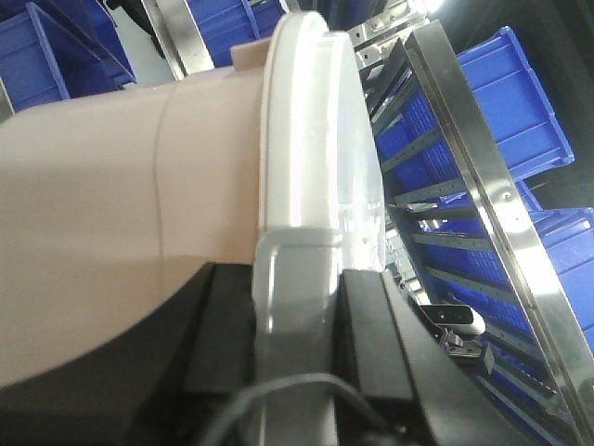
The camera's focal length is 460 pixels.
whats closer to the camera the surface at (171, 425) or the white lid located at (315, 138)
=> surface at (171, 425)
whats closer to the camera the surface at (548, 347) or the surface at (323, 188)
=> surface at (323, 188)
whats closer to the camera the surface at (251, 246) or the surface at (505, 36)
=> surface at (251, 246)
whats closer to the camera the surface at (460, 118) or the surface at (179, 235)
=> surface at (179, 235)
